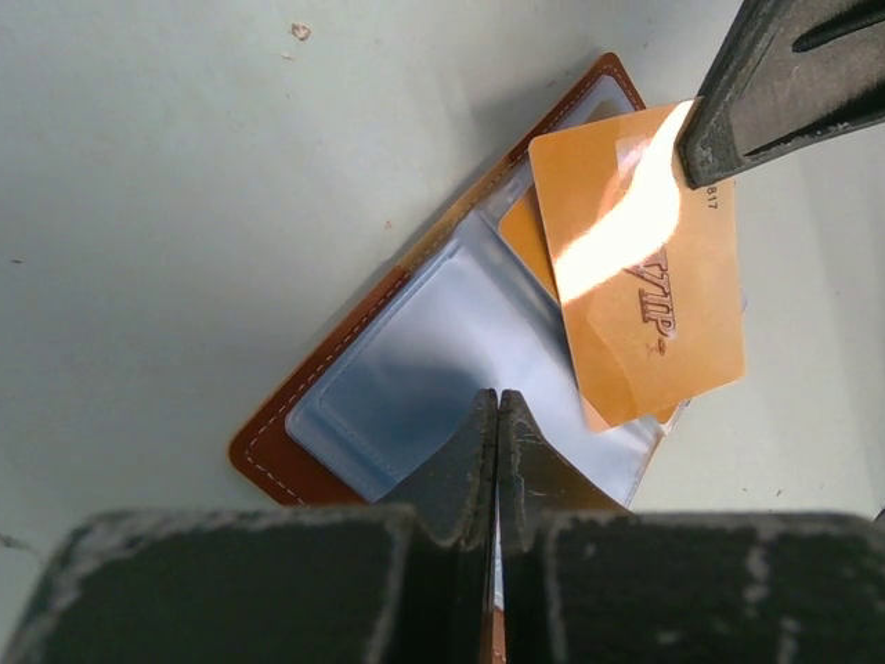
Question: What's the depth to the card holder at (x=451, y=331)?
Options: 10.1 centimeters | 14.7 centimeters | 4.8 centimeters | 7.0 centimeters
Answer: 14.7 centimeters

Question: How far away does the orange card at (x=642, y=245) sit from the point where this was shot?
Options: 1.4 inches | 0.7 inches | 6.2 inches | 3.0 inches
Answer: 6.2 inches

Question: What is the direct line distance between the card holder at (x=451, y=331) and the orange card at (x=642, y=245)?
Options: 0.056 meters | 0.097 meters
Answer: 0.056 meters

